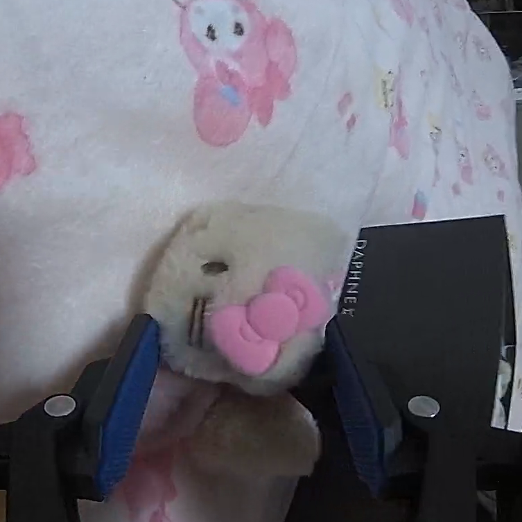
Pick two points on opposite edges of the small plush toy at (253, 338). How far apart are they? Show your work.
Physical size ≈ 4.4 cm
Edge pixels: (160, 325), (319, 348)
Size in the image = √((319 − 160)² + (348 − 325)²) = 161 px
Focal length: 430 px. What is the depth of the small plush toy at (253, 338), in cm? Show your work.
Distance = focal length × physical size ÷ size in the image = 430 × 4.4 ÷ 161 = 11.8 cm
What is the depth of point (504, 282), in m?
0.21
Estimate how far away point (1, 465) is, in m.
0.06
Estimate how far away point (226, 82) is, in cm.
16.6
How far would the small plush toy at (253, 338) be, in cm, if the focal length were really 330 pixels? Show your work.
Distance = focal length × physical size ÷ size in the image = 330 × 4.4 ÷ 161 = 9.0 cm
